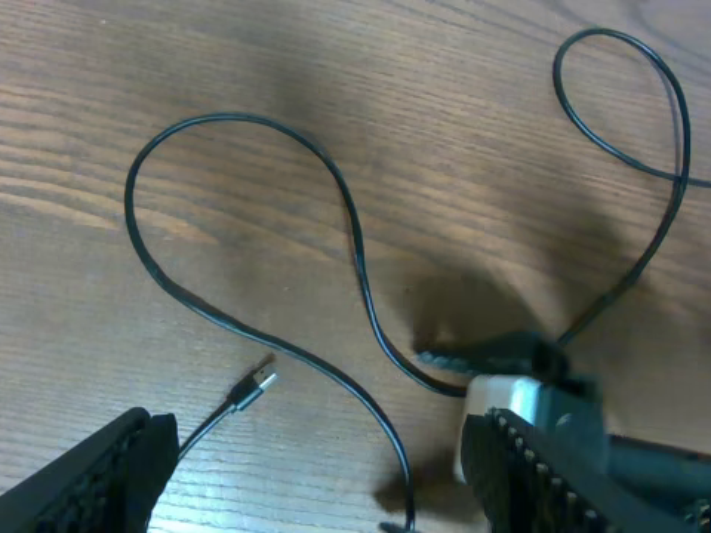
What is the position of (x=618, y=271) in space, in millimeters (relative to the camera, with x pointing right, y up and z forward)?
(190, -4, 362)

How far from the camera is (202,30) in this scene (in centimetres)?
31.7

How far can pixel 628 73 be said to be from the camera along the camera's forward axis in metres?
0.397

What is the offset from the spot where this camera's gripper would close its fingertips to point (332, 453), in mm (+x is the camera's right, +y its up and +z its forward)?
(-7, -80, 196)

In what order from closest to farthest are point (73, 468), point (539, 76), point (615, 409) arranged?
point (73, 468), point (615, 409), point (539, 76)

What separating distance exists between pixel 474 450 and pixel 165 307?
0.239m

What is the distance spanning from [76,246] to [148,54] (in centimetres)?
13.5

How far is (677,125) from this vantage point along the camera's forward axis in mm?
399

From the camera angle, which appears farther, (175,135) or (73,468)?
(175,135)

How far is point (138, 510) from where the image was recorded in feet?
0.230

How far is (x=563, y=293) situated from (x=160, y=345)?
272 mm

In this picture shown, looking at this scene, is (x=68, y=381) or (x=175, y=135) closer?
(x=68, y=381)

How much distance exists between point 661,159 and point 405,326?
0.251 metres

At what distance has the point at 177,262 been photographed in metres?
0.287

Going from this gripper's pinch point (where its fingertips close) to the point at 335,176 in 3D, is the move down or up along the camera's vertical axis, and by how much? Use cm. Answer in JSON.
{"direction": "up", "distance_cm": 9.3}

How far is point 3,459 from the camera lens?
0.248 metres

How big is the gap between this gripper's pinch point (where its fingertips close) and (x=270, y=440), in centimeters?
20.6

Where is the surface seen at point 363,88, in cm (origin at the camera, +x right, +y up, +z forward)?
(0.5, 12.5, 33.8)

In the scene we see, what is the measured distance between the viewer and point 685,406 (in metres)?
0.356

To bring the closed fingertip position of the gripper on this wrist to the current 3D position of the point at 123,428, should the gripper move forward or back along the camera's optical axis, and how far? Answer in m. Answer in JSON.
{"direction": "back", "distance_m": 0.019}

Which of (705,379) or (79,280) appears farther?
(705,379)

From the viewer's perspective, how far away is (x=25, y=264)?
0.874ft

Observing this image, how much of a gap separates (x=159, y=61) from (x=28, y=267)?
0.154 m

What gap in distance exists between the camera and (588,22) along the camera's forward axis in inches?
15.59

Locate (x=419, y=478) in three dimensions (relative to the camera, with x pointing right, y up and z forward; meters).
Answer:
(0.039, -0.132, 0.302)

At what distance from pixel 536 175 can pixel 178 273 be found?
0.853 feet

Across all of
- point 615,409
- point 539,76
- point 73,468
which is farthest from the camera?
point 539,76
